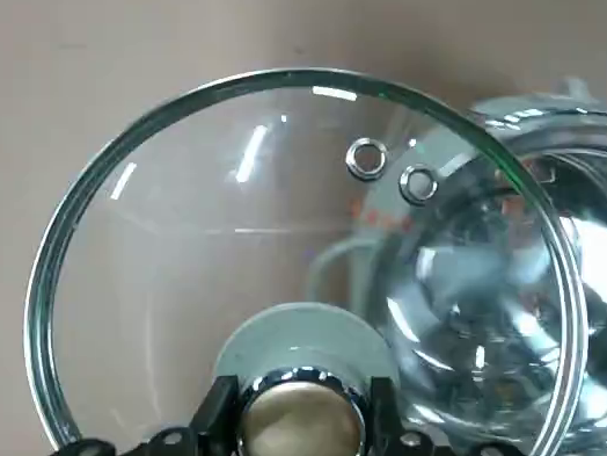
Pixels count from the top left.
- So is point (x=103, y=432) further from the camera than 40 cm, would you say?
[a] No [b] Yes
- [a]
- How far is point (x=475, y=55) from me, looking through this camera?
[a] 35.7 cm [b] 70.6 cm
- [a]
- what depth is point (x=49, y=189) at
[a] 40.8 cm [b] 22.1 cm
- [a]
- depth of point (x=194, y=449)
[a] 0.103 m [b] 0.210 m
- [a]
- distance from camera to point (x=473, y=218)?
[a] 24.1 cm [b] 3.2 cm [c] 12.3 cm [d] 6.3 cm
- [a]
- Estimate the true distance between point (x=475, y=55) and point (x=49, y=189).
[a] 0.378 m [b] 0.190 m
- [a]
